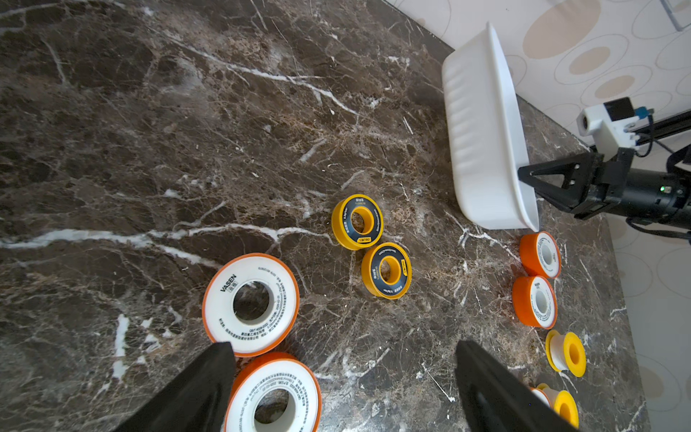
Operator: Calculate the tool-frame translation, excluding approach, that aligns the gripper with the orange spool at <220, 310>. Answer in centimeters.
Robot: 9.2 to the left / 5.3 down
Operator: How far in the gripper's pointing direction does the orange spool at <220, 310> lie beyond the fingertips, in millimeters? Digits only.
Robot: 70
